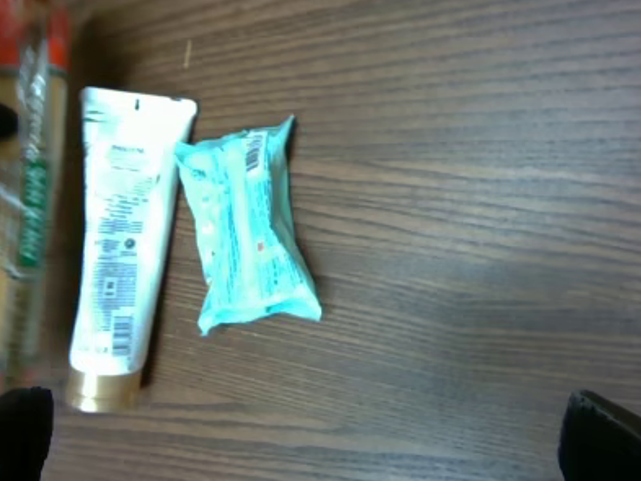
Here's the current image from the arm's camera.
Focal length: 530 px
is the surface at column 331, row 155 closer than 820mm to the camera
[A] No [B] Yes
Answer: B
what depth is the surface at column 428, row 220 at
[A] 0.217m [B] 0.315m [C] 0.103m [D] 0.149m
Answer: B
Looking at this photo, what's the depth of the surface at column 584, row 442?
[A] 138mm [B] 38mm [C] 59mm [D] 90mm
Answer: D
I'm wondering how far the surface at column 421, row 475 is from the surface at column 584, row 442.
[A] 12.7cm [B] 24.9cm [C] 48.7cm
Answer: B
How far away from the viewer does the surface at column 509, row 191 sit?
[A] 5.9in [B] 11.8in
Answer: B
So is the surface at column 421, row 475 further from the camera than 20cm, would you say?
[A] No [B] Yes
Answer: B
